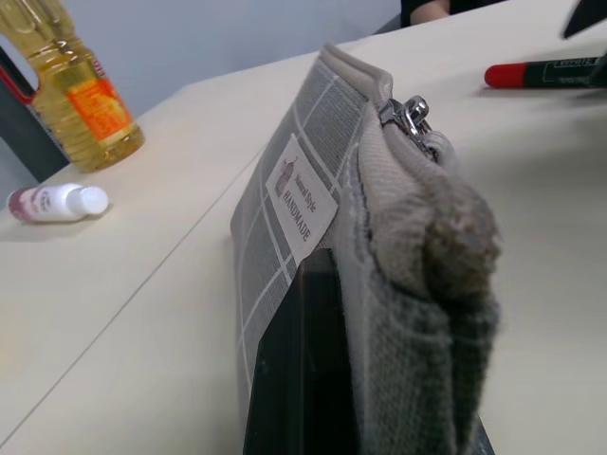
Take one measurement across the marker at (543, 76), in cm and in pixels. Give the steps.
Real size ≈ 1.8 cm
Edges: (542, 62), (544, 87)
Size in pixels = sqrt((544 - 542)^2 + (87 - 62)^2) = 25 px
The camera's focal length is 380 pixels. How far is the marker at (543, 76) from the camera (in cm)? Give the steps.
Distance = focal length * real size / size in pixels = 380 * 1.8 / 25 = 27.4 cm
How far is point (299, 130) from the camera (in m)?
0.153
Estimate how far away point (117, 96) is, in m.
0.496
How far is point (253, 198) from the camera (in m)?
0.182
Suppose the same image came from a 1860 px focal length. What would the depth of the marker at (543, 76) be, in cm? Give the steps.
Distance = focal length * real size / size in pixels = 1860 * 1.8 / 25 = 133.9 cm
